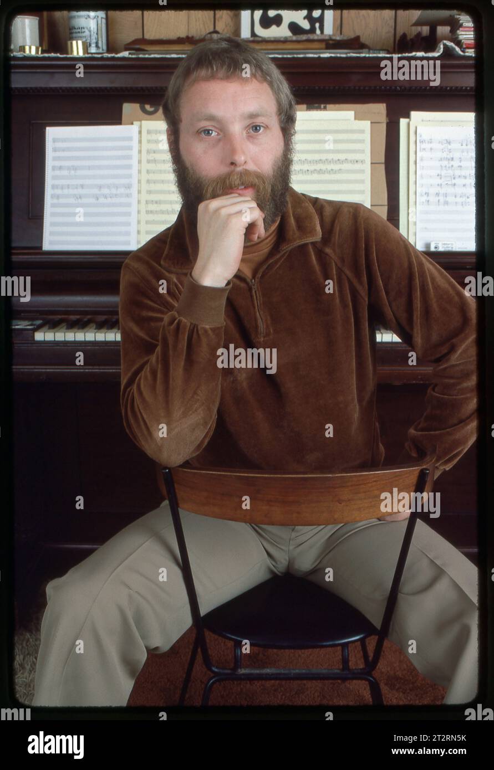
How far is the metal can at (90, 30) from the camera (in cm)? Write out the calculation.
Endpoints: (89, 11), (89, 53)
Physical span ≈ 13.6 cm
Span in the image = 53 - 11 = 42 px
Focal length ≈ 680 px
Depth = focal length × physical span / span in the image = 680 × 13.6 / 42 = 220.2 cm
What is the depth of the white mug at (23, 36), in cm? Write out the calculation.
Endpoints: (18, 15), (18, 52)
Physical span ≈ 11.5 cm
Span in the image = 52 - 15 = 37 px
Depth = focal length × physical span / span in the image = 680 × 11.5 / 37 = 211.4 cm
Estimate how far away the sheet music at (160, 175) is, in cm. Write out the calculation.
Endpoints: (143, 120), (146, 242)
Physical span ≈ 36.0 cm
Span in the image = √((146 - 143)² + (242 - 120)²) = 122 px
Depth = focal length × physical span / span in the image = 680 × 36.0 / 122 = 200.7 cm
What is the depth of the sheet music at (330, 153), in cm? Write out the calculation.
Endpoints: (331, 111), (330, 200)
Physical span ≈ 26.3 cm
Span in the image = √((331 - 330)² + (200 - 111)²) = 89 px
Depth = focal length × physical span / span in the image = 680 × 26.3 / 89 = 200.9 cm
